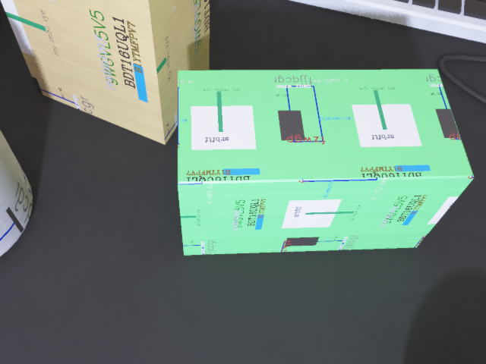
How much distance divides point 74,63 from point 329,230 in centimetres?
16.9

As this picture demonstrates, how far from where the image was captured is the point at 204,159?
0.757 ft

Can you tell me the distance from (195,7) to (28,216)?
5.73 inches

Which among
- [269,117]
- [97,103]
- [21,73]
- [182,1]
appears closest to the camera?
[269,117]

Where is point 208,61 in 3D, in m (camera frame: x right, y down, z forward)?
(-0.022, -0.078, 0.343)

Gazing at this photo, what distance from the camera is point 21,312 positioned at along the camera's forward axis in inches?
10.57

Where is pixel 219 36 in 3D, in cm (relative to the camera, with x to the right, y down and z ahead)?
(-1.7, -10.5, 37.9)

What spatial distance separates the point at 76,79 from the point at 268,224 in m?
0.144

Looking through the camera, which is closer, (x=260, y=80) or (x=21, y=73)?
(x=260, y=80)

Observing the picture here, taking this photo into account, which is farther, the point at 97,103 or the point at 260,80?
the point at 97,103

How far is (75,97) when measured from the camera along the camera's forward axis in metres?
0.326

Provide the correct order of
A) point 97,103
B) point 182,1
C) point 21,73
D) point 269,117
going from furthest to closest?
point 21,73 → point 97,103 → point 182,1 → point 269,117

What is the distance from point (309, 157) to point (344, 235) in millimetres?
64

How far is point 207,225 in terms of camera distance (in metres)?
0.260

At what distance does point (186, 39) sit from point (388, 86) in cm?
11.2

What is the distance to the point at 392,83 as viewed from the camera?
26.1 centimetres

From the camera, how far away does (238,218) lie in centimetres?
25.5

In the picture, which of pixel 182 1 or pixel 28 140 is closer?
pixel 182 1

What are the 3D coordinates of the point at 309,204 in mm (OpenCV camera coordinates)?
(31, 10, 247)

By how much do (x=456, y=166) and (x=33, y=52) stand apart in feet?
0.777

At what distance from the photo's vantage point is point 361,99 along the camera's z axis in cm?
25.4

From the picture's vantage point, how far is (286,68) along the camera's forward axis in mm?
366

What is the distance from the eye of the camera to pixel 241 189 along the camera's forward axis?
0.232 m
